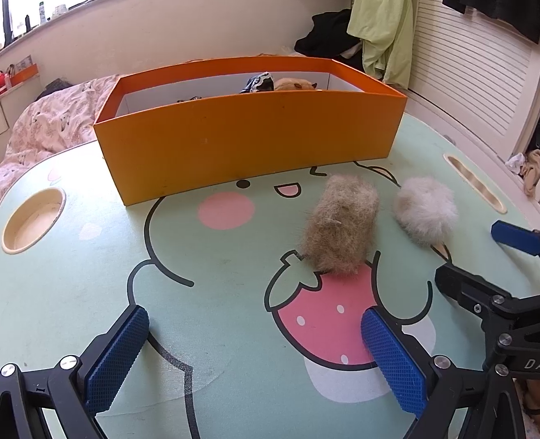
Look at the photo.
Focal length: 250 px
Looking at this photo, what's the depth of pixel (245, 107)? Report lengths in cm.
13.8 centimetres
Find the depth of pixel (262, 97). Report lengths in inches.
5.4 inches
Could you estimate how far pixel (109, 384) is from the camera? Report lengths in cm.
6.0 centimetres
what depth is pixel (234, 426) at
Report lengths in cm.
7.6 centimetres
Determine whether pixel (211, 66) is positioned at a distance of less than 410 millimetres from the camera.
yes
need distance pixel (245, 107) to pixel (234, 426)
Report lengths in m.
0.162 metres
